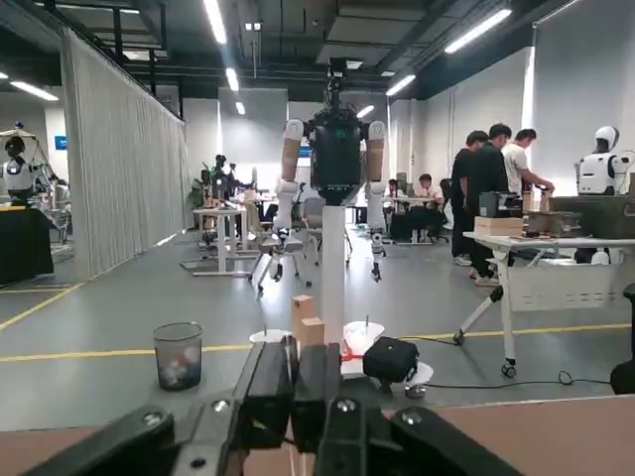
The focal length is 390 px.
(1) Where along the depth axis is pixel (419, 294), counting from the camera in m?
Solution: 3.66 meters
(2) Which is closer to the camera if you compare pixel (296, 299) and pixel (175, 166)?
Solution: Pixel (296, 299)
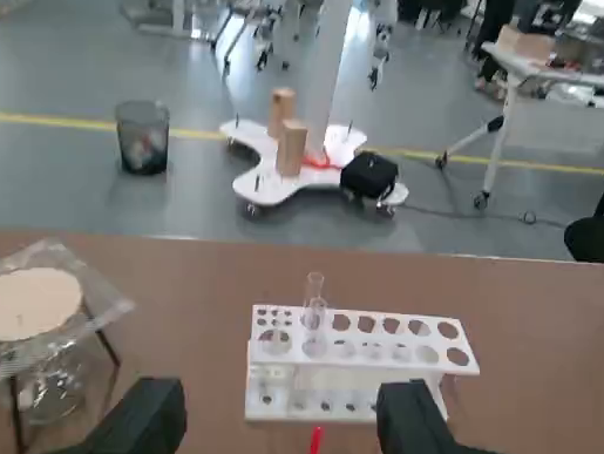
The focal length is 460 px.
(3) Where along the depth axis is pixel (192, 36), counting from the camera in m?
Solution: 4.21 meters
(4) Which is closer to the camera if you compare pixel (52, 185) and pixel (476, 165)?
Solution: Pixel (52, 185)
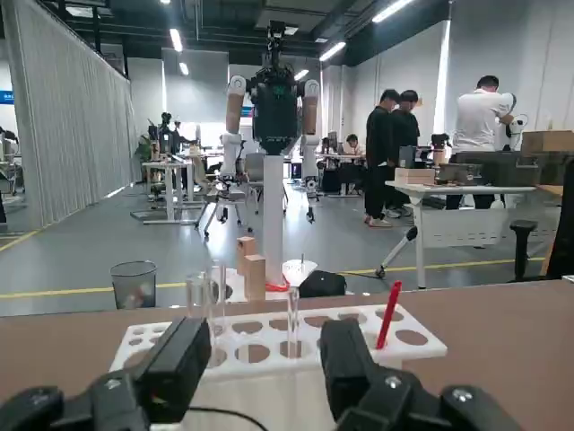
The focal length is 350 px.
(5) Where along the depth axis is pixel (275, 289), counting from the camera in m?
Solution: 2.10 meters
(6) Which is closer to the camera if you compare pixel (23, 106) and pixel (518, 414)?
Solution: Pixel (518, 414)
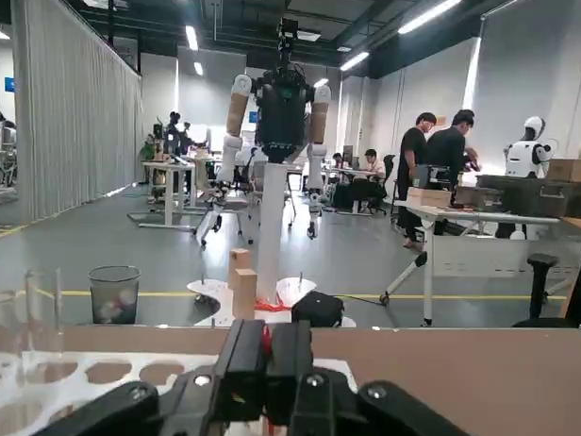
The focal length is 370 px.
(7) Where along the depth axis is pixel (364, 264), counting from the camera in m?
Solution: 3.52 meters
(8) Which is closer to the camera if you compare pixel (272, 251) and pixel (120, 132)?
Solution: Pixel (272, 251)
